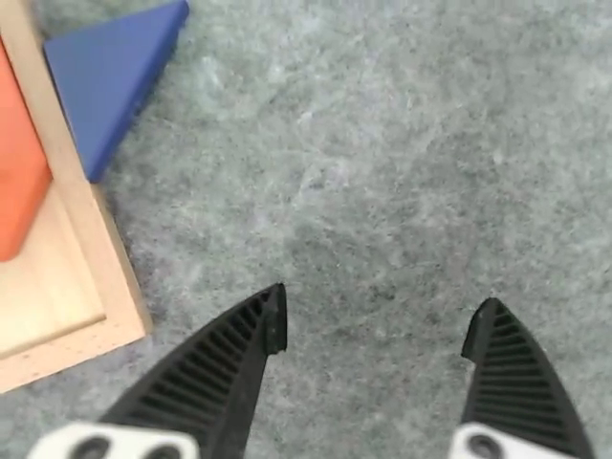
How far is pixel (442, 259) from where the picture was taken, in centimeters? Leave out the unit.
15.8

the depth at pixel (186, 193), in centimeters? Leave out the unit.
15.3

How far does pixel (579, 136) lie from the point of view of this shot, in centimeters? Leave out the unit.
16.4

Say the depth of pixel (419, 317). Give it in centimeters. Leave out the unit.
15.7

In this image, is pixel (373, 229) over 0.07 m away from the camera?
yes

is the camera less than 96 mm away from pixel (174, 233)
no

